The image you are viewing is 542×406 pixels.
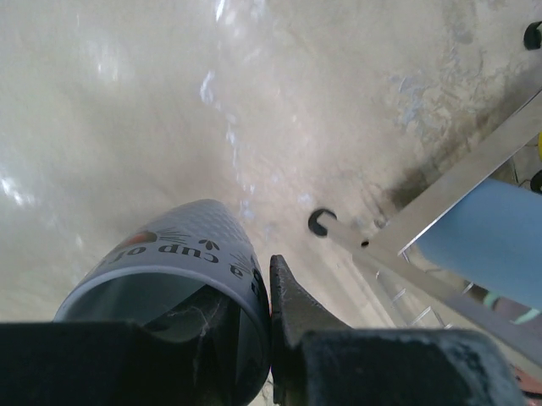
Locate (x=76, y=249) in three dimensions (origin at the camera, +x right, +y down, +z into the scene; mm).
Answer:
(-127, 28, 209)

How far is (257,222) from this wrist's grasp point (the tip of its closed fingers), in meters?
0.10

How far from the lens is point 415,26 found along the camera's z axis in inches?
9.98

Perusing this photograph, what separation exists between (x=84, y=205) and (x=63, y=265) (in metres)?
0.04

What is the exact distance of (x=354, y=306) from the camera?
0.31m

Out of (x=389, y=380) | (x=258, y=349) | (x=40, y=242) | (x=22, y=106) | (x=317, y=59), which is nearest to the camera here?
(x=389, y=380)

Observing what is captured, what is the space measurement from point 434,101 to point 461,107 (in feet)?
0.11

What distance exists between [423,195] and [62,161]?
244mm

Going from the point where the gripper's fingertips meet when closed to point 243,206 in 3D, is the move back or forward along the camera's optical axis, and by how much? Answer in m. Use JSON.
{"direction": "forward", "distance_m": 0.095}

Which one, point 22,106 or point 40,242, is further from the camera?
point 40,242

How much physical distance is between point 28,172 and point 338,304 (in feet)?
0.85

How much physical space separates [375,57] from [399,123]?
0.189 feet

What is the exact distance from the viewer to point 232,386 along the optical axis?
0.10 m

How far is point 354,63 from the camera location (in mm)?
243

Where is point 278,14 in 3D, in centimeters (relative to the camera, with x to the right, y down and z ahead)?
(0.2, -12.5, 21.3)

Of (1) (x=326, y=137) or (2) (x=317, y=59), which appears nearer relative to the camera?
(2) (x=317, y=59)

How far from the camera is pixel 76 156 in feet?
0.64

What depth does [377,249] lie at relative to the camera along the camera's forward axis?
0.676 ft

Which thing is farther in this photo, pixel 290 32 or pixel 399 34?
pixel 399 34

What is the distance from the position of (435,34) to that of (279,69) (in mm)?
139

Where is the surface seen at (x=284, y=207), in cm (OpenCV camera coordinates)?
(0.8, 0.1, 25.6)

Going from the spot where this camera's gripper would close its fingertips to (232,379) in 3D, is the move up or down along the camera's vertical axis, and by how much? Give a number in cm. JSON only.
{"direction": "down", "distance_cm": 2.8}

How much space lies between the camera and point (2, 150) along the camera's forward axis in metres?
0.18

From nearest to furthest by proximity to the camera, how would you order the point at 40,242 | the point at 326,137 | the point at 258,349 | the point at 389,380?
1. the point at 389,380
2. the point at 258,349
3. the point at 40,242
4. the point at 326,137

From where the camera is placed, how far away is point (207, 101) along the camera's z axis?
0.698ft

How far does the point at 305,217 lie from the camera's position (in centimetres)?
26.6

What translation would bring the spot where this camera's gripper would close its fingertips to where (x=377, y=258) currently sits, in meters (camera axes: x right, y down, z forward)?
(0.071, 0.007, 0.054)
